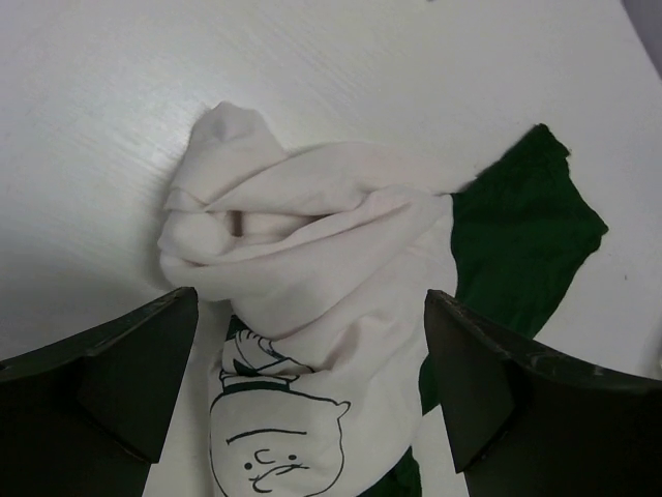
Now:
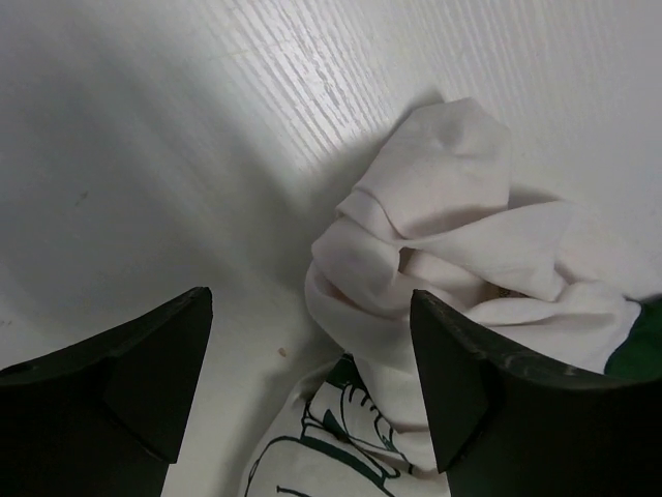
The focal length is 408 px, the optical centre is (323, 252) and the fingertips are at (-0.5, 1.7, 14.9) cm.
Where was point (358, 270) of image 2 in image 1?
[190, 240]
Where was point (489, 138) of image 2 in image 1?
[245, 120]
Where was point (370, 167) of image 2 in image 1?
[177, 173]
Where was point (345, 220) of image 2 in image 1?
[172, 212]
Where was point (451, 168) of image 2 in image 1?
[225, 149]
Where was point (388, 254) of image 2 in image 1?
[205, 220]
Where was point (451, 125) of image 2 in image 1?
[217, 123]
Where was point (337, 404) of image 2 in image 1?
[236, 350]
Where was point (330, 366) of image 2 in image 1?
[227, 330]
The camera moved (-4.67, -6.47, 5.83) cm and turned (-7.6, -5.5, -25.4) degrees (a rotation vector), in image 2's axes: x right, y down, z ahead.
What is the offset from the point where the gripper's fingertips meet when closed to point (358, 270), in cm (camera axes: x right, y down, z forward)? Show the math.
In image 1: (190, 240)
Lens distortion: small
Corrected for the turn = (190, 240) rotated by (7.6, 5.5, 25.4) degrees = (258, 140)
Shift in y = 140 - 270 = -130 px
Pixels from centre = 140 - 252 = -112 px
Depth = (focal length * move down - pixels from centre * move ahead) / shift = (408 * (-6.47) - (-112) * 5.83) / (-130) = (-2639.76 - (-652.96)) / (-130) = -1986.8 / (-130) = 15.3 cm
Right of the camera = (x - centre x) * depth / focal length = (358 - 323) * 15.3 / 408 = 1.3 cm
Down from the camera = (y - centre y) * depth / focal length = (270 - 252) * 15.3 / 408 = 0.7 cm
From the fingertips = (right, down, depth) - fingertips = (1.3, 0.7, 15.3) - (-0.5, 1.7, 14.9) = (1.8, -1.0, 0.4) cm
Between the fingers? maybe
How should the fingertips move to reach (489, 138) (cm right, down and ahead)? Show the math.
In image 1: (245, 120)
Lens distortion: small
Corrected for the turn = (245, 120) rotated by (7.6, 5.5, 25.4) degrees = (360, 46)
Shift in x = 360 - 489 = -129 px
Pixels from centre = 360 - 323 = 37 px
Depth = (focal length * move right - pixels from centre * move ahead) / shift = (408 * (-4.67) - 37 * 5.83) / (-129) = (-1905.36 - 215.71) / (-129) = -2121.07 / (-129) = 16.4 cm
Right of the camera = (x - centre x) * depth / focal length = (489 - 323) * 16.4 / 408 = 6.7 cm
Down from the camera = (y - centre y) * depth / focal length = (138 - 252) * 16.4 / 408 = -4.6 cm
From the fingertips = (right, down, depth) - fingertips = (6.7, -4.6, 16.4) - (-0.5, 1.7, 14.9) = (7.2, -6.3, 1.5) cm
Between the fingers? no
